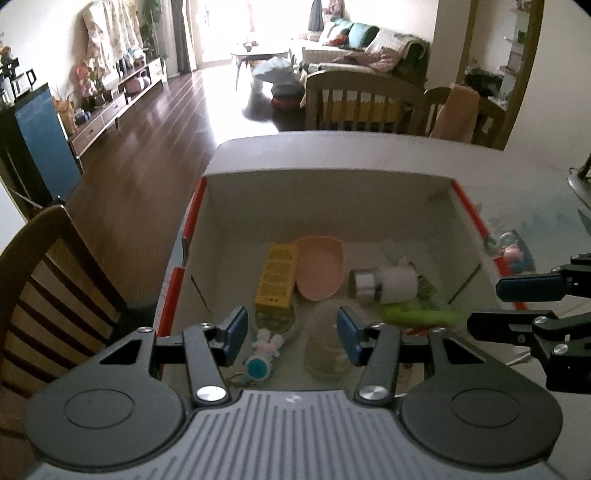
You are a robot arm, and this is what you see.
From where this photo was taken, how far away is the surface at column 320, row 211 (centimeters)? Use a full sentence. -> The depth of the surface at column 320, row 211 is 30.7 centimeters.
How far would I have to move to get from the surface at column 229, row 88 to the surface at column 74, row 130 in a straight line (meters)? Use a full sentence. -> From the surface at column 229, row 88 to the surface at column 74, row 130 it is 1.957 meters.
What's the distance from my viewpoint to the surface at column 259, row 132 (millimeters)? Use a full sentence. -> The camera sees the surface at column 259, row 132 at a depth of 2142 millimeters.
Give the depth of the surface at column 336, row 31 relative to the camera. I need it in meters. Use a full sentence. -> The z-distance from the camera to the surface at column 336, row 31 is 2.678 meters.
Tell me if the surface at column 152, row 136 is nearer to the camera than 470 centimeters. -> yes
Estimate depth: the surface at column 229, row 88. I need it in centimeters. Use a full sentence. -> The camera is separated from the surface at column 229, row 88 by 293.1 centimeters.
